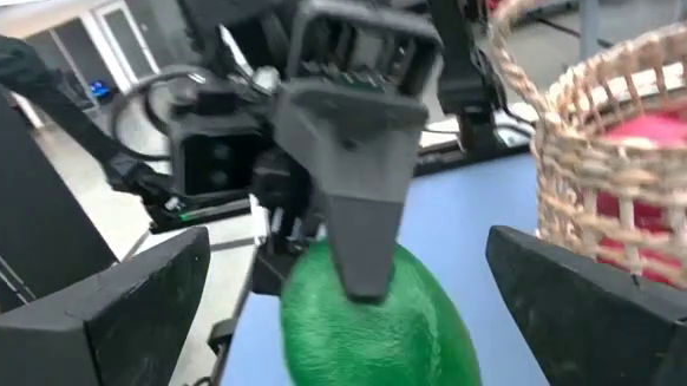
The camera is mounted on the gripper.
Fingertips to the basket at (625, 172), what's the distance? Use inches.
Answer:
7.3 in
